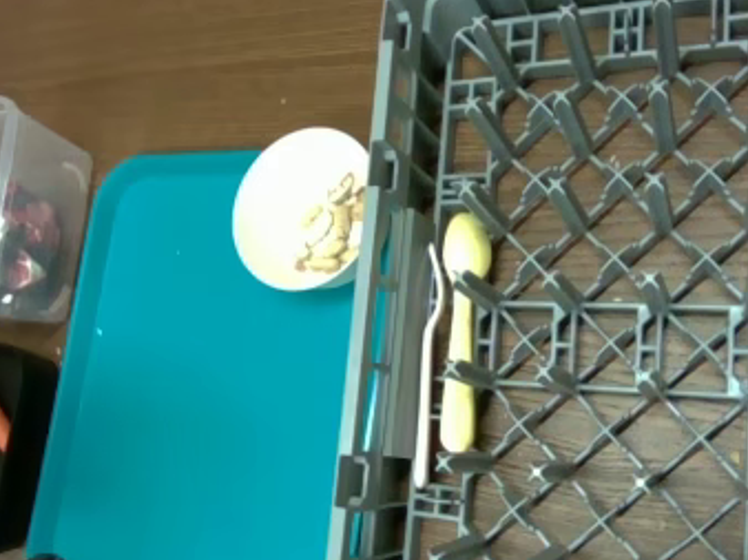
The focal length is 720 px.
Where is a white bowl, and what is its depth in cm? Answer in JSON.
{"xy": [315, 156], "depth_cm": 53.6}
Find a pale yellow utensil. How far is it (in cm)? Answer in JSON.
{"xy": [468, 251], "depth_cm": 46.6}
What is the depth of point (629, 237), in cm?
45.6
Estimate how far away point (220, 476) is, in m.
0.55
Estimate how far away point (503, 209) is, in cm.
49.1
